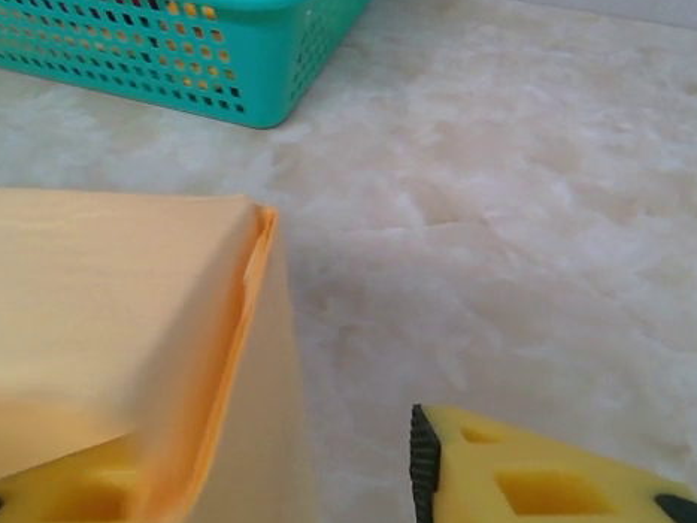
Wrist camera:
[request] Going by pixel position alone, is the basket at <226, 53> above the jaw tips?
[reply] Yes.
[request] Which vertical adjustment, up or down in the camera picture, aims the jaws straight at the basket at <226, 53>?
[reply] The gripper should go up.
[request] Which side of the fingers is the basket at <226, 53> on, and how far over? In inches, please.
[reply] Looks like 2.0 inches to the left.
